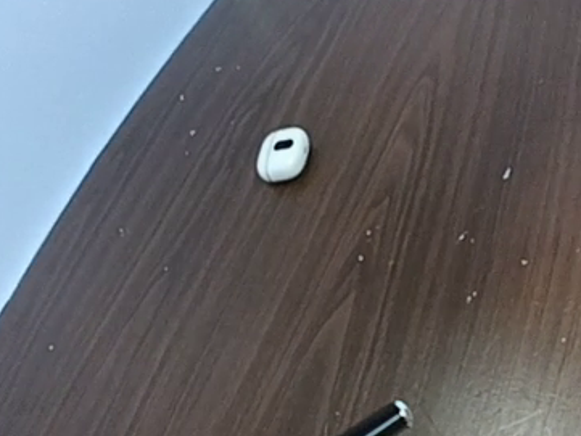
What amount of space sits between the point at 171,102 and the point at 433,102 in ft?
1.173

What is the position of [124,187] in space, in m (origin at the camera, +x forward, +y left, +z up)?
(0.605, 0.191, 0.034)

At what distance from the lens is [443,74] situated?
1.538 feet

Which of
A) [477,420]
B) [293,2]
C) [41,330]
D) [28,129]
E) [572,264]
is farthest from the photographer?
[293,2]

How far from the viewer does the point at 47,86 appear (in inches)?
25.19

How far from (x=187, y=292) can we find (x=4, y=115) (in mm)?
353

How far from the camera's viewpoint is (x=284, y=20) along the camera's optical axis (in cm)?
66.7

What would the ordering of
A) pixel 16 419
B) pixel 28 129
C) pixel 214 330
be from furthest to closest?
pixel 28 129, pixel 16 419, pixel 214 330

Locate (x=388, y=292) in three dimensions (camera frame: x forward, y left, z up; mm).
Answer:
(367, -67, -51)

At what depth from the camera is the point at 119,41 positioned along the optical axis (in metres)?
0.720

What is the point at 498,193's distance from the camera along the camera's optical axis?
36.8 centimetres

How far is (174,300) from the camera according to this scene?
0.460m

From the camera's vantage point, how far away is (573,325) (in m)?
0.289

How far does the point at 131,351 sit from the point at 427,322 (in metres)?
0.258

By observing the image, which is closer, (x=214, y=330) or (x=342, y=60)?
(x=214, y=330)

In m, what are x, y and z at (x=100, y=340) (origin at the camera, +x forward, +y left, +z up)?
(0.475, 0.177, -0.114)

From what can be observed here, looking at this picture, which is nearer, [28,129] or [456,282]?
[456,282]

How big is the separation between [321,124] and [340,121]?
0.069ft

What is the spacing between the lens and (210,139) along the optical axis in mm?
581

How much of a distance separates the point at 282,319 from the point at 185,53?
0.483m

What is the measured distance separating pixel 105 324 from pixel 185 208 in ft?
0.452

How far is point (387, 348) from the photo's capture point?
342 millimetres

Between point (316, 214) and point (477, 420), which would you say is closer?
point (477, 420)
